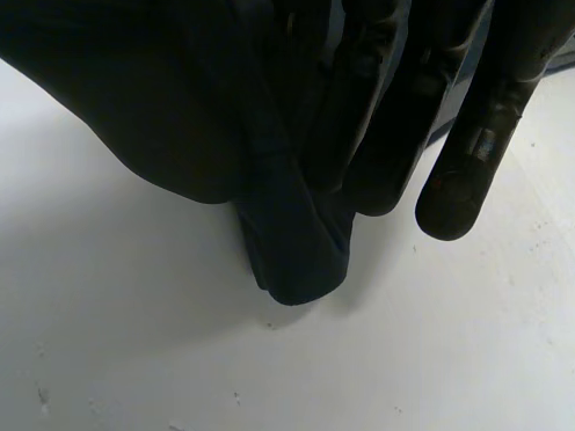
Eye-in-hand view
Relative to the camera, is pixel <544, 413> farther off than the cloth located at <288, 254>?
yep

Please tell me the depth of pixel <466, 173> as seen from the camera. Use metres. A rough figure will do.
0.11m

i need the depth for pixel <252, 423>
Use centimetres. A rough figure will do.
12cm

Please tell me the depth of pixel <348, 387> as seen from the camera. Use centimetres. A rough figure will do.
14cm

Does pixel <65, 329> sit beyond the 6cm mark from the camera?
yep

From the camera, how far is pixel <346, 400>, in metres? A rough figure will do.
0.13m

